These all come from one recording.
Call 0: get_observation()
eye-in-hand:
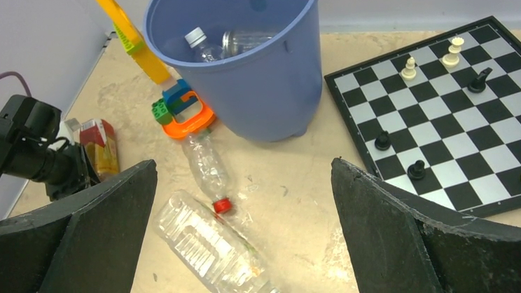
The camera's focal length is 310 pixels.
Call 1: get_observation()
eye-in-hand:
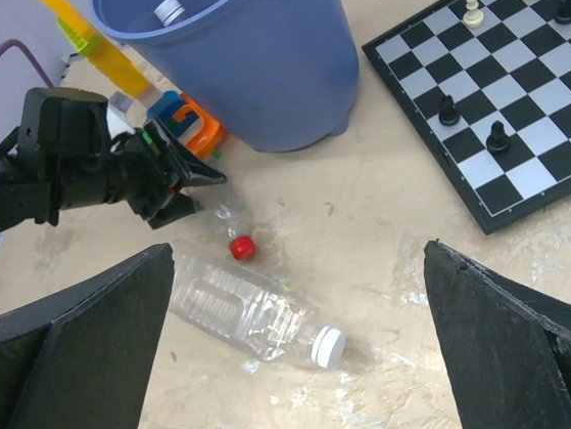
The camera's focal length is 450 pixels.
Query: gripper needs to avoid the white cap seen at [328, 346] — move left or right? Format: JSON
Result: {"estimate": "left"}
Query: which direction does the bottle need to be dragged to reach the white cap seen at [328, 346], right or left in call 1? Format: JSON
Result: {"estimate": "right"}
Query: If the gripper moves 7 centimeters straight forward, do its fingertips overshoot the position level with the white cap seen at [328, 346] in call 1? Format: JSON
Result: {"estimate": false}
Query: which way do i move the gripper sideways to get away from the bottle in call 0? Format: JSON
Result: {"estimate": "right"}
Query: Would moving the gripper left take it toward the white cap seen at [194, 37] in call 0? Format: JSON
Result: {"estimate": true}
